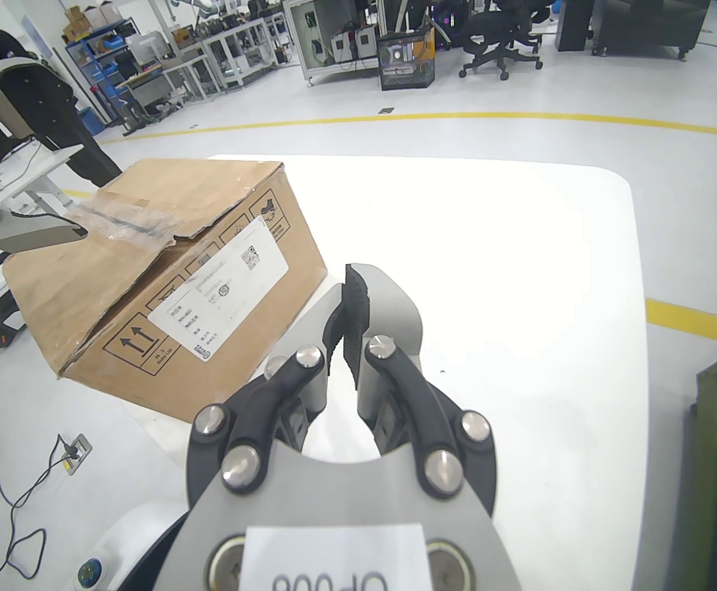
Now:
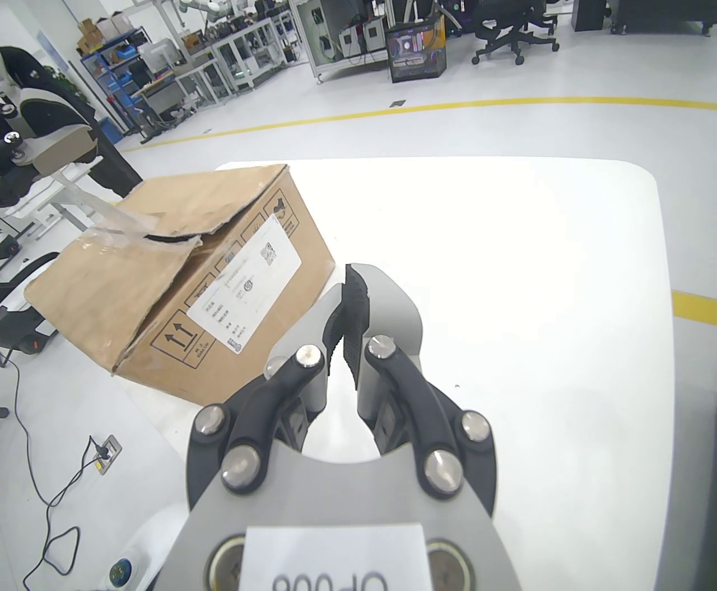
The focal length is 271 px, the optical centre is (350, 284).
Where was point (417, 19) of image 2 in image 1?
[408, 29]
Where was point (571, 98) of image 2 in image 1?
[552, 114]
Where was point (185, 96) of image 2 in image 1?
[172, 90]
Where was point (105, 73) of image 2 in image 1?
[90, 62]
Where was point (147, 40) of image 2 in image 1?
[135, 31]
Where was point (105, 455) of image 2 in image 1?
[74, 455]
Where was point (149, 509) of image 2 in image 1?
[119, 510]
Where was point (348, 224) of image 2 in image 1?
[337, 218]
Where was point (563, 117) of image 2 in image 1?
[544, 132]
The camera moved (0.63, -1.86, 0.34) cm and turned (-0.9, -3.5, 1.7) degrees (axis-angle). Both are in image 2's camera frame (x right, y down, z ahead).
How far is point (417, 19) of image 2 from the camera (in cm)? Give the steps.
In image 1: (408, 29)
Lens distortion: too large to triangulate
Depth ~ 226.2 cm
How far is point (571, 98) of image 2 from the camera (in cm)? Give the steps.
In image 1: (552, 114)
Lens distortion: too large to triangulate
Depth ~ 155.5 cm
